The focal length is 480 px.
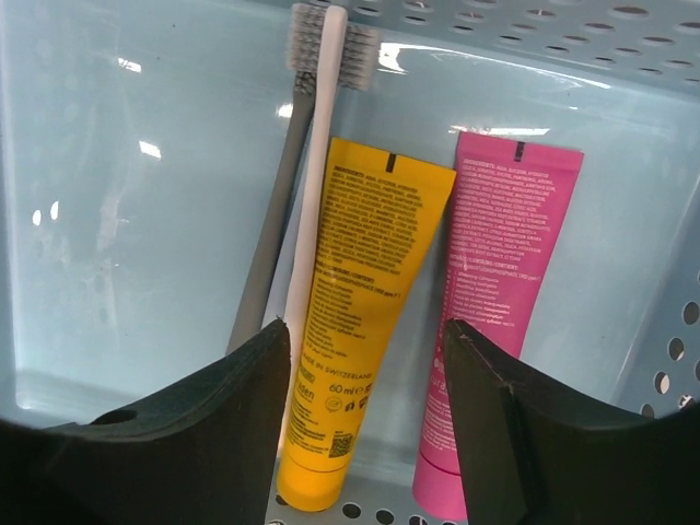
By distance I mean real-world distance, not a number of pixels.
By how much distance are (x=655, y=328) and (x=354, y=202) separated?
13.0 cm

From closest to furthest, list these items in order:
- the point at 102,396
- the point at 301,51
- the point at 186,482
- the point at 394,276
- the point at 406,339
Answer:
1. the point at 186,482
2. the point at 301,51
3. the point at 394,276
4. the point at 406,339
5. the point at 102,396

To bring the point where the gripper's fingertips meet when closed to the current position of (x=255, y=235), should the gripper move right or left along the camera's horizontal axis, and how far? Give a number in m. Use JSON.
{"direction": "left", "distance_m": 0.038}

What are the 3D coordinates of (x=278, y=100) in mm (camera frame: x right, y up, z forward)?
(-26, 59, 175)

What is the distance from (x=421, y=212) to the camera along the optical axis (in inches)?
6.54

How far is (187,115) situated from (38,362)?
0.445ft

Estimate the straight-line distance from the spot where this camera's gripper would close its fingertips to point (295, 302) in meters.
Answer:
0.04

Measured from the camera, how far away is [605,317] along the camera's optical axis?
0.619ft

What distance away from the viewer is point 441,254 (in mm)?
187

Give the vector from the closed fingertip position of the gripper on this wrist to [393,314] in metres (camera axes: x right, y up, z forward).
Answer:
(0.016, 0.000, 0.025)

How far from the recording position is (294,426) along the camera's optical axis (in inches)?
7.48

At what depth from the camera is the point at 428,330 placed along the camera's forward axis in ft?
0.65

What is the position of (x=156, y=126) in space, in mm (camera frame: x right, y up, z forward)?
(-73, 52, 183)

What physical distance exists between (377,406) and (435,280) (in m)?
0.06

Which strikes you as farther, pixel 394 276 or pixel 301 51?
pixel 394 276

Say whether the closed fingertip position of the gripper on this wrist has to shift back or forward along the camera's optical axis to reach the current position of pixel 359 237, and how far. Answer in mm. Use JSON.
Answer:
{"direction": "forward", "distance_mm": 23}

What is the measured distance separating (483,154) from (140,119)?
129 millimetres

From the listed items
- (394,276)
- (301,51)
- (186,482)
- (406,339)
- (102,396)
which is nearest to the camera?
(186,482)

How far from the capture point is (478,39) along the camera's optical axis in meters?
0.15

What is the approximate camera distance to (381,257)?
17.1 cm

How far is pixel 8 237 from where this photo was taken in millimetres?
201

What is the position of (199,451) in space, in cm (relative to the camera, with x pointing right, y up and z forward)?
(-2.2, -2.8, 7.2)

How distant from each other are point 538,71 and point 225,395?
148 mm

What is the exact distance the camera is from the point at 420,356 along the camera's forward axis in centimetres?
20.1

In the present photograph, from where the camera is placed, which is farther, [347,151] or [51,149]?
[51,149]

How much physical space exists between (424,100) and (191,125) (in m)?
0.09

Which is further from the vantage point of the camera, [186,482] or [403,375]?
[403,375]
